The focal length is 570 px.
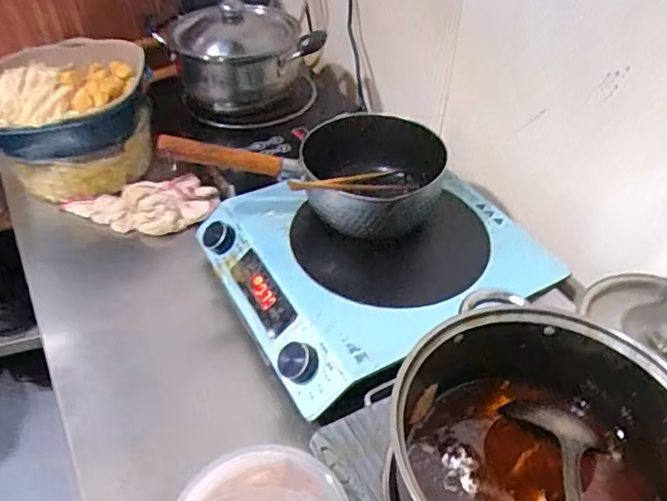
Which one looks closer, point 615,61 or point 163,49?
point 615,61

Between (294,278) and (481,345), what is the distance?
25.1 cm

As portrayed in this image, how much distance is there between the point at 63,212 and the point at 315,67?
1.643 ft

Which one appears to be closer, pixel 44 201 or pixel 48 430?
pixel 44 201

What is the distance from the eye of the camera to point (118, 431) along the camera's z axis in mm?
1038

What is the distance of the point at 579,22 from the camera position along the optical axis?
2.161 ft

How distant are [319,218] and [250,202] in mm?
127

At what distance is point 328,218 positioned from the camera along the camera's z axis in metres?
0.675

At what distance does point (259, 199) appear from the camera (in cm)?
76.0

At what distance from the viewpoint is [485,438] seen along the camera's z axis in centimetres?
49.6

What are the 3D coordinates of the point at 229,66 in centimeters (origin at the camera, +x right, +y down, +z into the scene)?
(-15.3, -26.9, 83.0)

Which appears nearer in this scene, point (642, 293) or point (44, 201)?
point (642, 293)

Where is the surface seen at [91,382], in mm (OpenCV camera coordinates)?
(-444, 242, 1036)

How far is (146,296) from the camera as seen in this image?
2.970 ft

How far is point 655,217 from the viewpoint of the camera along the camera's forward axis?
0.630 meters

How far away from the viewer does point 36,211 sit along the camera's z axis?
2.961ft

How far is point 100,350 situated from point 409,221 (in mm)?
636

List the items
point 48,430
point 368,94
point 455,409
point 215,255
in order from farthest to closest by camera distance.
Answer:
point 48,430
point 368,94
point 215,255
point 455,409

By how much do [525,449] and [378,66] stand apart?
2.212 ft

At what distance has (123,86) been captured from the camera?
0.959m

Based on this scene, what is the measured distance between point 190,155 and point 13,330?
1.008 meters

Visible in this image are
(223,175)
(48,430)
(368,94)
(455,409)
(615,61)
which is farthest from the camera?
(48,430)

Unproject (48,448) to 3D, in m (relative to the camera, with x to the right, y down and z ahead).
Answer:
(-0.726, 0.503, 1.443)
